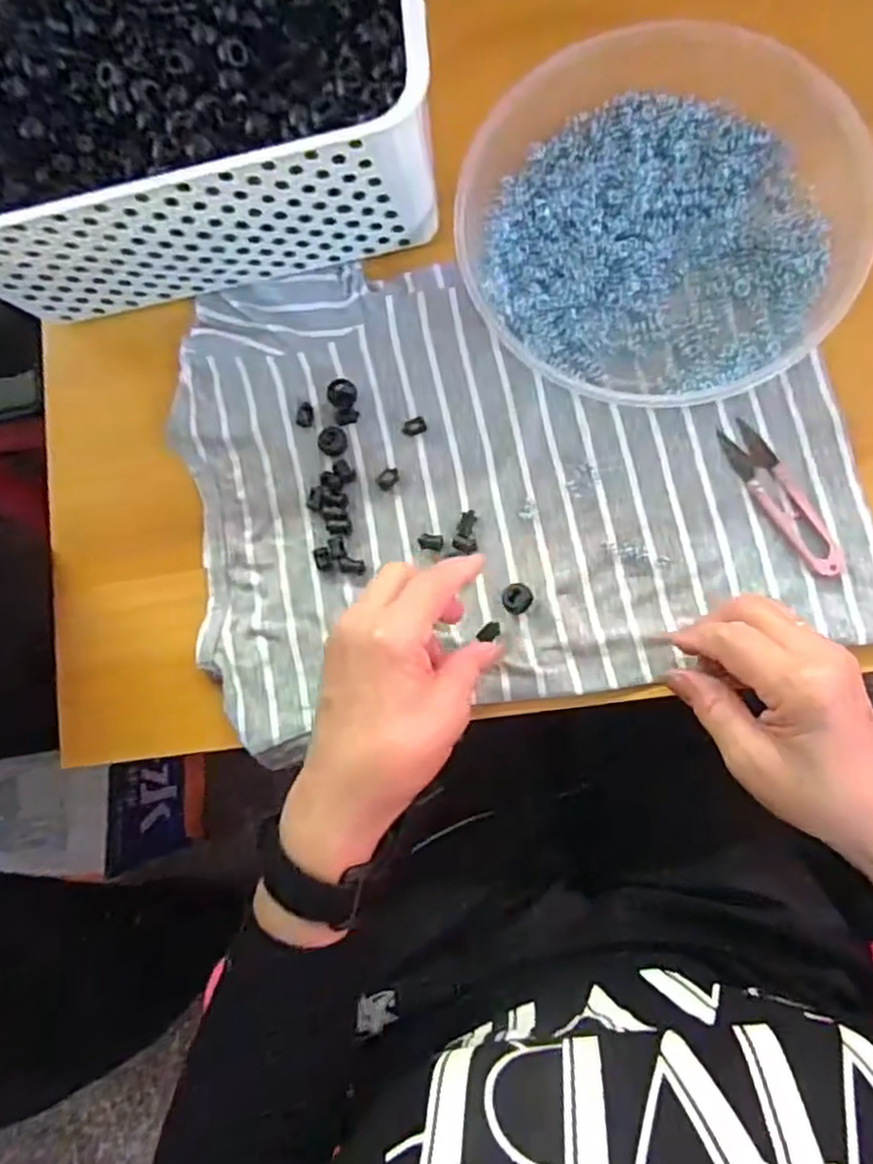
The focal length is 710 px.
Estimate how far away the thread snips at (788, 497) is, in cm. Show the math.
Opposite edges: (719, 429), (832, 579)
True size ~ 10.6 cm
Size in the image = sqrt((832 - 719)**2 + (579 - 429)**2) = 188 px
Distance = focal length * true size / size in the image = 710 * 10.6 / 188 = 40.0 cm
